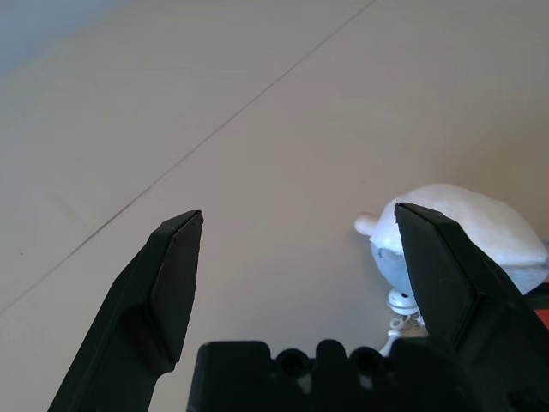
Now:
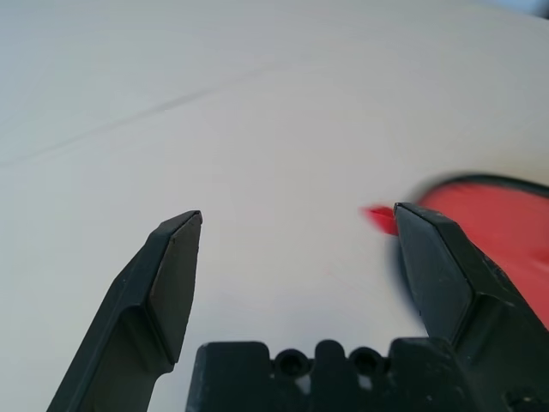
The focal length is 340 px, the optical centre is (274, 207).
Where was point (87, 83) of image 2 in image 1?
[17, 217]
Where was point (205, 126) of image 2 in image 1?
hidden
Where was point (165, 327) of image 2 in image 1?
on the gripper
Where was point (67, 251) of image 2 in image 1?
out of view
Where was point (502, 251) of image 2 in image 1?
out of view
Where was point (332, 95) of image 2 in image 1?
[303, 155]
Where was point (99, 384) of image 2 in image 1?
on the gripper
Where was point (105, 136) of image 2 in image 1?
[32, 304]
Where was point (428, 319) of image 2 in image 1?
on the gripper
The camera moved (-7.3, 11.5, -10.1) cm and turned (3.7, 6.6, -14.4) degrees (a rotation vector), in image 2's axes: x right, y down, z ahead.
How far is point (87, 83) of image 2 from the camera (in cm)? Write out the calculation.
Same point in image 1: (17, 217)
Lens distortion: small
Corrected for the turn = (17, 217) rotated by (-3.7, -6.6, 14.4) degrees = (-46, 165)
Disparity in x = -46 - 87 = -133 px
Pixels from centre = -46 - 274 = -320 px
Depth = (focal length * move right - pixels from centre * move ahead) / disparity = (340 * (-7.3) - (-320) * (-10.1)) / (-133) = (-2482 - 3232) / (-133) = -5714 / (-133) = 43.0 cm
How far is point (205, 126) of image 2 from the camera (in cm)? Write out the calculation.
Same point in image 1: hidden, so can't triangulate
Depth: about 36.8 cm
